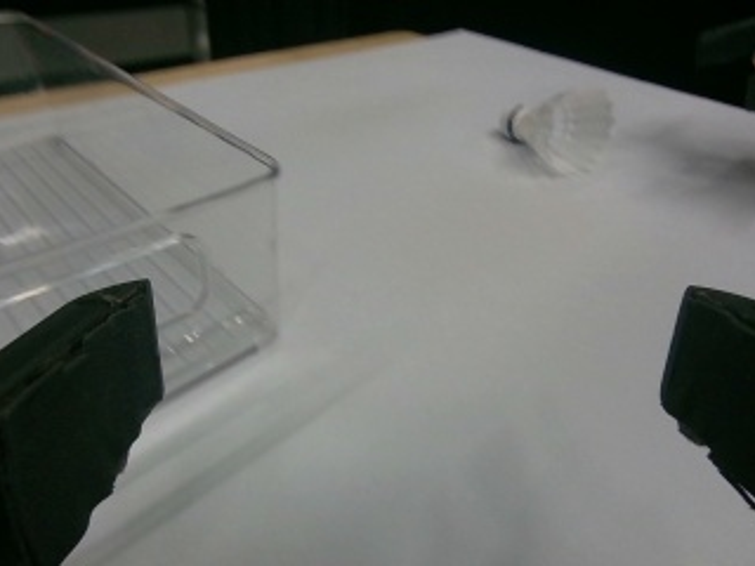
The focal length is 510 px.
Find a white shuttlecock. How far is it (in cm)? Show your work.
Location: (562, 128)
Opposite edges: (552, 97), (568, 173)
Apparent span = √((568 - 552)² + (173 - 97)²) = 78 px
Actual span ≈ 5.6 cm
Depth = focal length × actual span / apparent span = 510 × 5.6 / 78 = 36.6 cm
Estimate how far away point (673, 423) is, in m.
0.201
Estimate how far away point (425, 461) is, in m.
0.179
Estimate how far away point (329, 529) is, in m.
0.157
